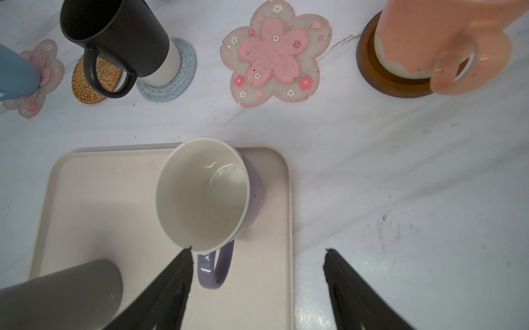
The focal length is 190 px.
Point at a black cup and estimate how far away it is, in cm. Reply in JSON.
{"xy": [118, 31], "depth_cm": 19.0}
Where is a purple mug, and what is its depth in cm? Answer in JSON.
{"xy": [210, 190], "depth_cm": 23.9}
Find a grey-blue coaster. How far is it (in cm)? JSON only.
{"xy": [160, 94], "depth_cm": 28.3}
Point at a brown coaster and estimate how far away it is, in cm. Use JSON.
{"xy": [109, 73], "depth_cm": 31.6}
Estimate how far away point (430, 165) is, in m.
0.194
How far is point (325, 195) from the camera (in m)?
0.211
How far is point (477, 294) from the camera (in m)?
0.168
